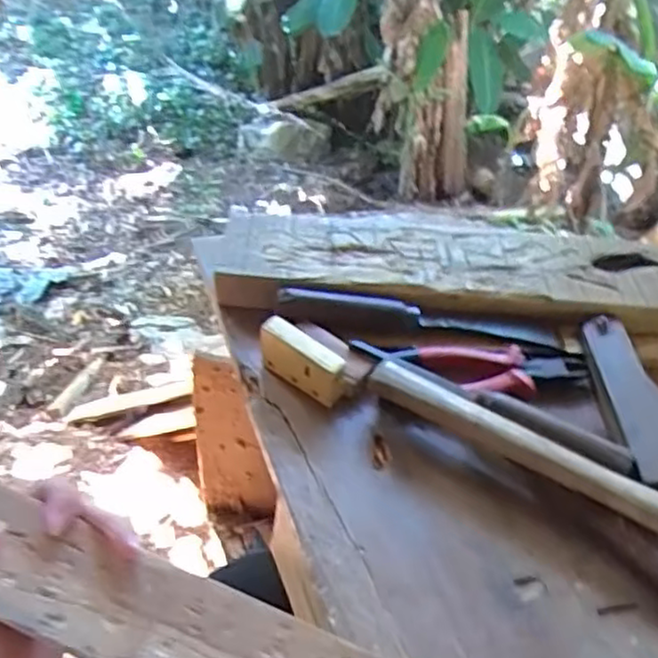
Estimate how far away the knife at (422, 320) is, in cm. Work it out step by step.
Edges: (278, 291), (561, 342)
True span parallel to the image plane ≈ 26.9 cm
Apparent span = √((561 − 278)² + (342 − 291)²) = 288 px
Focal length ≈ 690 px
Distance = focal length × true span ÷ apparent span = 690 × 26.9 ÷ 288 = 64.4 cm
